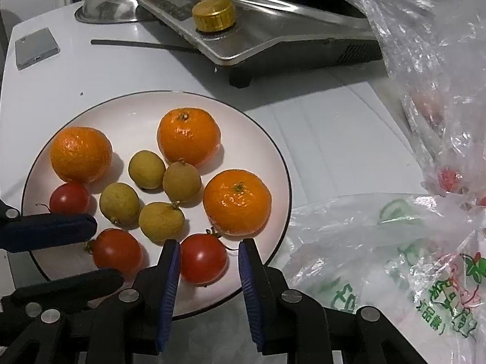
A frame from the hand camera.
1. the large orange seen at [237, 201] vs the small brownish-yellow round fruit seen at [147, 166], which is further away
the small brownish-yellow round fruit
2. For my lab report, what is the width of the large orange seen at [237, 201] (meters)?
0.039 meters
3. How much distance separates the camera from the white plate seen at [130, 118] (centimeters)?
20.9 centimeters
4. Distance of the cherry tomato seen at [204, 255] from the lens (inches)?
5.2 inches
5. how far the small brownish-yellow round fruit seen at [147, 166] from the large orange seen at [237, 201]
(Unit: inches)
2.5 inches
